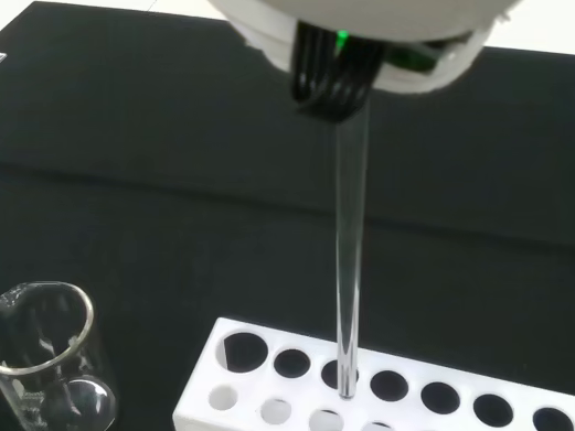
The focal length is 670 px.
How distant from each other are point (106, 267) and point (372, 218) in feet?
0.77

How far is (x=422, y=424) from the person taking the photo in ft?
1.21

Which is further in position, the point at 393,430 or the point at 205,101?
the point at 205,101

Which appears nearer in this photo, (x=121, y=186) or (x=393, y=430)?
(x=393, y=430)

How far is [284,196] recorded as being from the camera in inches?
24.80

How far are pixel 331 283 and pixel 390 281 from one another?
4.8 cm

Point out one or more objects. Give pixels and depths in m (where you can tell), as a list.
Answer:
- rack (389, 427): 0.373 m
- beaker (41, 367)
- rod (350, 278)

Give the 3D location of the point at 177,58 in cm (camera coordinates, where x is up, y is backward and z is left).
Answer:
(18.7, -81.3, 13.1)

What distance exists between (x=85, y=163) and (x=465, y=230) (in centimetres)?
36.9

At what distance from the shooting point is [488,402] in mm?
389

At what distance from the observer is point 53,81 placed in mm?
781

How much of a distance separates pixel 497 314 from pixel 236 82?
40.7cm

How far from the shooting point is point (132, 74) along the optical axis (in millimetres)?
790

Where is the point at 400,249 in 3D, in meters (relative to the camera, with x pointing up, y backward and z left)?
(-0.030, -0.578, -0.097)

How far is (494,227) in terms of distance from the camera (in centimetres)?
59.5

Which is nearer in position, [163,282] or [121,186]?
[163,282]

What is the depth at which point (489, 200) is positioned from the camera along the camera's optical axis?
62.2cm

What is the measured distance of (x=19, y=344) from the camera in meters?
0.44
